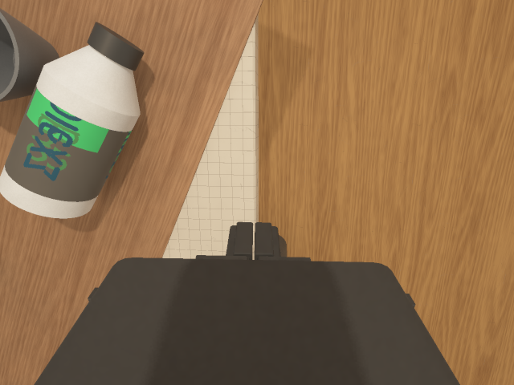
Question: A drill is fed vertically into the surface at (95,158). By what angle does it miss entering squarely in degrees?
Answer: 62

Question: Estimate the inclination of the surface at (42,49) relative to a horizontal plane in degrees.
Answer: 75

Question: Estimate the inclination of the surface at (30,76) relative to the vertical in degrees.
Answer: 13

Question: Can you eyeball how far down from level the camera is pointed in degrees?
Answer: 74

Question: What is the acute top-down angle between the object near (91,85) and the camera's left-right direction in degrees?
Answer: 56

